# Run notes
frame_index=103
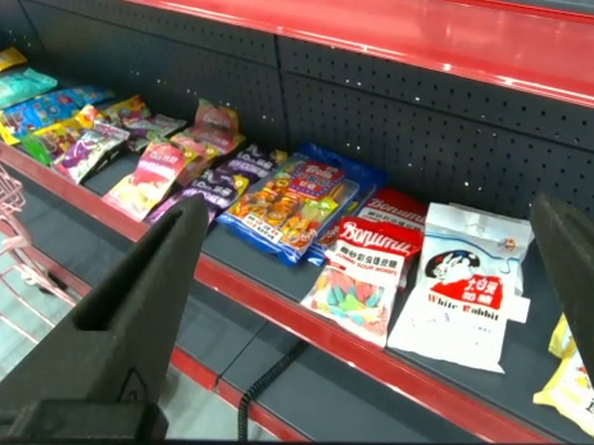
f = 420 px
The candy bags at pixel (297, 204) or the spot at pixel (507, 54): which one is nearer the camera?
The spot at pixel (507, 54) is the nearer one.

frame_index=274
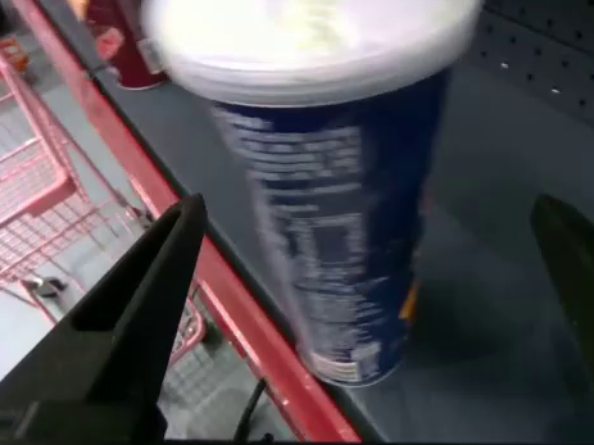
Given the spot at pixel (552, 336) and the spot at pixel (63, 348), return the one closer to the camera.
The spot at pixel (63, 348) is nearer.

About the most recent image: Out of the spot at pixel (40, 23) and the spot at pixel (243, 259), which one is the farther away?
It would be the spot at pixel (40, 23).

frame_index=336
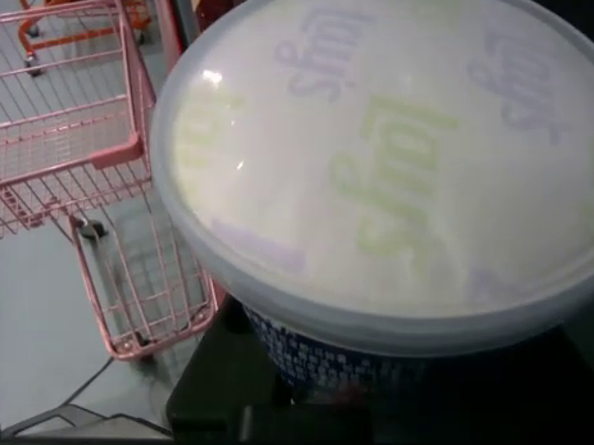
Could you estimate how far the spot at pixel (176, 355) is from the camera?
It's roughly 112.9 cm from the lens.

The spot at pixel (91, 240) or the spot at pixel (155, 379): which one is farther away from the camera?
Farther: the spot at pixel (91, 240)

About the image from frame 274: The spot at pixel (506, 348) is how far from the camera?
It's roughly 22.9 cm from the lens.

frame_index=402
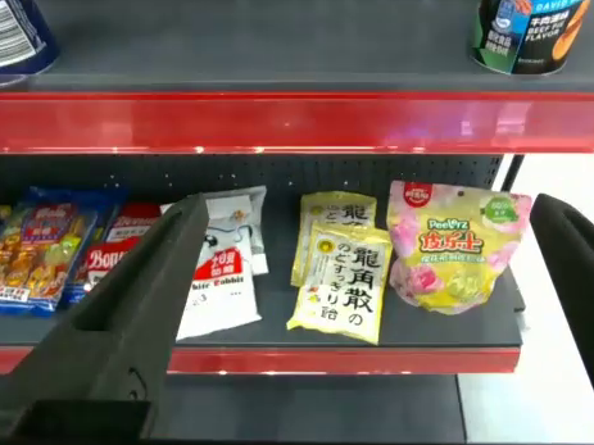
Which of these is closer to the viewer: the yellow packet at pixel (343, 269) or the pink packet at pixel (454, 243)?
The pink packet is the nearer one.

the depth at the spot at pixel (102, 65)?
Close to 29.3 cm.

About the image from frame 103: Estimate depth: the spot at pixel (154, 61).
I'd say 91.7 cm.

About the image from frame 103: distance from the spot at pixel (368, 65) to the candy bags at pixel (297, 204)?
Estimated: 23.7 cm.

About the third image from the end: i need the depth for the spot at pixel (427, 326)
I'd say 24.3 cm.

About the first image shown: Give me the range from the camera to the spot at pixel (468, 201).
Maybe 65.7 cm.

